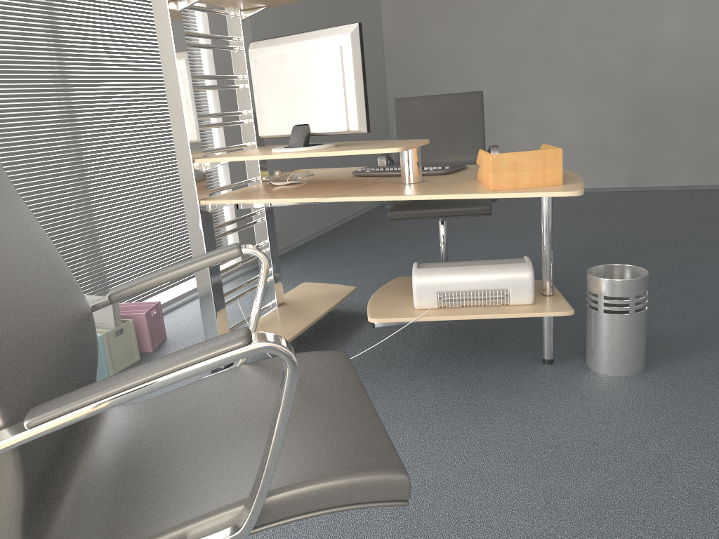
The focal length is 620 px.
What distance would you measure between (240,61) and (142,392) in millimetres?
2241

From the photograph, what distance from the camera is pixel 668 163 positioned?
230 inches

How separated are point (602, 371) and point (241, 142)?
2.80 meters

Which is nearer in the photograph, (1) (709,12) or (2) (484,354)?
(2) (484,354)

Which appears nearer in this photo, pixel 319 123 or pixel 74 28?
pixel 319 123

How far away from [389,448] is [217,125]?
6.31 feet

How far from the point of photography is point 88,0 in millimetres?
3044

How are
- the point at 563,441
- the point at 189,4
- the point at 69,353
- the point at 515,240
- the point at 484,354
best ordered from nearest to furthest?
the point at 69,353 < the point at 563,441 < the point at 189,4 < the point at 484,354 < the point at 515,240

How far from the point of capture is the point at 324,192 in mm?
2301

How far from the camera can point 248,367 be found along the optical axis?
1267 millimetres

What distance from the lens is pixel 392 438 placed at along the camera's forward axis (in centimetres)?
199

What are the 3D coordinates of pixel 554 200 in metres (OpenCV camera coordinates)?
(1.83, -0.65, 5.85)

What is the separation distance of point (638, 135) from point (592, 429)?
185 inches

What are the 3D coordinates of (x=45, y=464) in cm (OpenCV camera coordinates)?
(-43, 27, 86)

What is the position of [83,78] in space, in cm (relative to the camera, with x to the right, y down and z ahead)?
(-135, -93, 303)

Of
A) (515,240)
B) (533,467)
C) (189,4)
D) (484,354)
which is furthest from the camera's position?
(515,240)

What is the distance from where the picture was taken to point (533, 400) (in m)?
2.15

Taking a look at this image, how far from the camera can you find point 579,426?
1.96 meters

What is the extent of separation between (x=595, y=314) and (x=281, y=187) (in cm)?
130

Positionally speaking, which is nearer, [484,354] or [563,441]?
[563,441]

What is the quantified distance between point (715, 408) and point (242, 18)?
231 centimetres

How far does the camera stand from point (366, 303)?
3341 mm

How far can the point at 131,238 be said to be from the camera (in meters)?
3.35
